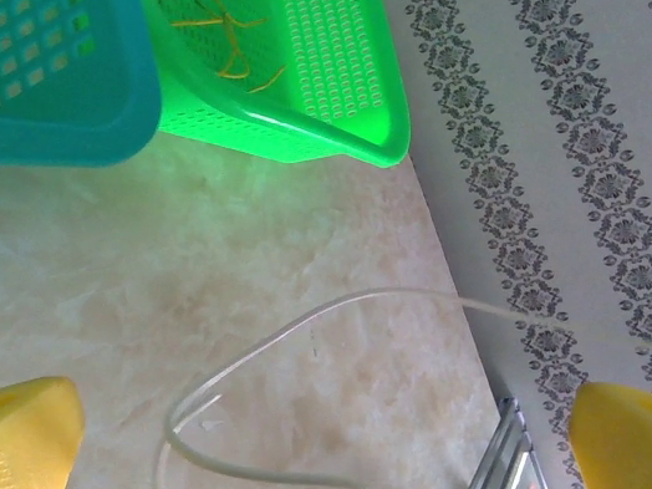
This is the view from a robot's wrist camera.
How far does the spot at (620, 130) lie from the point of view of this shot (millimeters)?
588 mm
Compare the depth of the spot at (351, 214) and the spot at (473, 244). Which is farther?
the spot at (473, 244)
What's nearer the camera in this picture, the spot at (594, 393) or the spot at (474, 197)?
the spot at (594, 393)
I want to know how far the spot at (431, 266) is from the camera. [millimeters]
604 mm
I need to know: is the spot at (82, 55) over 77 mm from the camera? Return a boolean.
true
